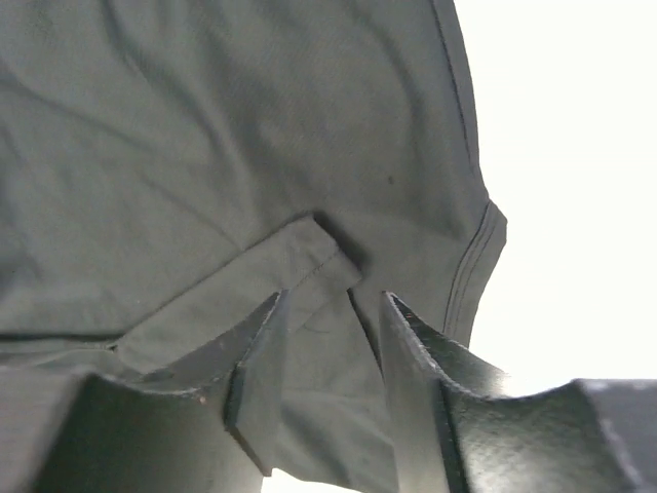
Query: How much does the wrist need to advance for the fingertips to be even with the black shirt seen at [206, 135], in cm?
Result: Looks like 7.1 centimetres.
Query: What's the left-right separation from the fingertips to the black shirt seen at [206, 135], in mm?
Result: Around 56 millimetres to the left.
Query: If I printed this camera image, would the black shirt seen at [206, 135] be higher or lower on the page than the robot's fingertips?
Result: The black shirt seen at [206, 135] is higher in the camera image.
